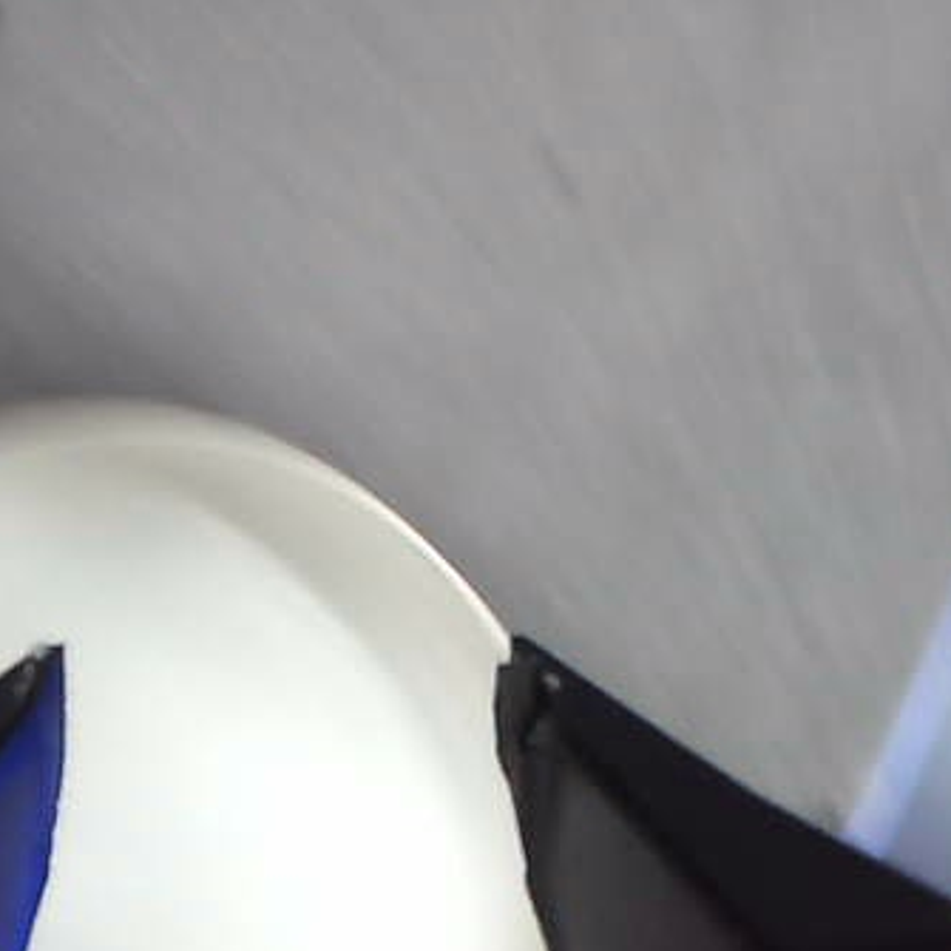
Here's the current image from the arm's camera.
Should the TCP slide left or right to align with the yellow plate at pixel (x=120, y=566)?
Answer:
That's left.
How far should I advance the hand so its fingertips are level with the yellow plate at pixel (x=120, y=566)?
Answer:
Close to 172 millimetres.
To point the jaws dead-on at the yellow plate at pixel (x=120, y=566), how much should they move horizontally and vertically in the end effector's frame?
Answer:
You'd move 41 millimetres to the left and 73 millimetres down.
